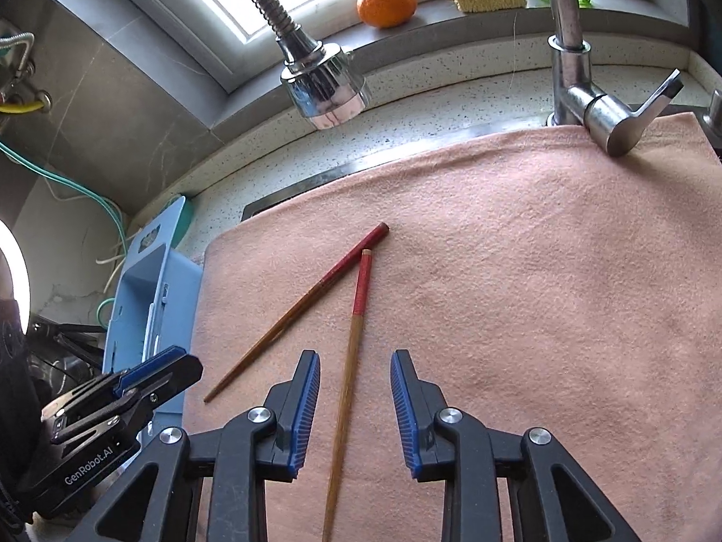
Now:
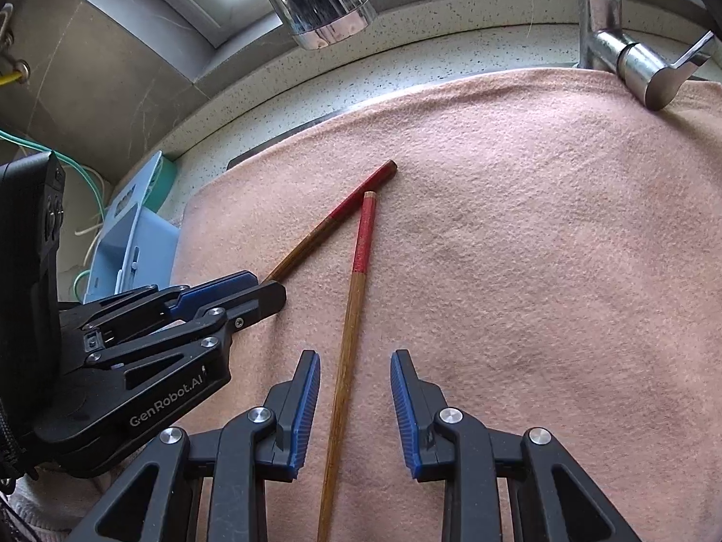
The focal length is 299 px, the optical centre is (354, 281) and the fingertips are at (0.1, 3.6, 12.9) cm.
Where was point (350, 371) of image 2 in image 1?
[351, 389]
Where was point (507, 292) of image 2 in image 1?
[469, 330]
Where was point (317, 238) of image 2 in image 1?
[325, 286]
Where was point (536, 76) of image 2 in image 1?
[508, 139]
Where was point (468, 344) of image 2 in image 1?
[439, 369]
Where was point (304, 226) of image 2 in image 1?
[314, 275]
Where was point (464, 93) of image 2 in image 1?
[445, 160]
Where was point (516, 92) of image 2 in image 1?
[489, 156]
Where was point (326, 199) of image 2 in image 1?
[332, 253]
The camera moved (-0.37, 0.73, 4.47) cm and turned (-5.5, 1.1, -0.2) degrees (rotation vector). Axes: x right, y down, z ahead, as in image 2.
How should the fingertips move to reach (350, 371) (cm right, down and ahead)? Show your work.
Same point in image 1: (351, 389)
Lens distortion: too large to triangulate
Estimated depth ≈ 13.8 cm
Right of the camera = (x - centre x) × depth / focal length = (350 - 354) × 13.8 / 299 = -0.2 cm
Down from the camera = (y - centre y) × depth / focal length = (371 - 281) × 13.8 / 299 = 4.2 cm
From the fingertips = (right, down, depth) - fingertips = (-0.2, 4.2, 13.8) - (0.1, 3.6, 12.9) = (-0.3, 0.6, 0.9) cm
Would closing now pinch that exact spot? maybe
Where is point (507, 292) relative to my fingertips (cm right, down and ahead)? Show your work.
Same point in image 1: (469, 330)
Lens distortion: too large to triangulate
Estimated depth ≈ 11.6 cm
Right of the camera ≈ 6.5 cm
Down from the camera ≈ 0.5 cm
From the fingertips = (right, down, depth) - fingertips = (6.5, 0.5, 11.6) - (0.1, 3.6, 12.9) = (6.4, -3.1, -1.3) cm
Would closing now pinch that exact spot? no
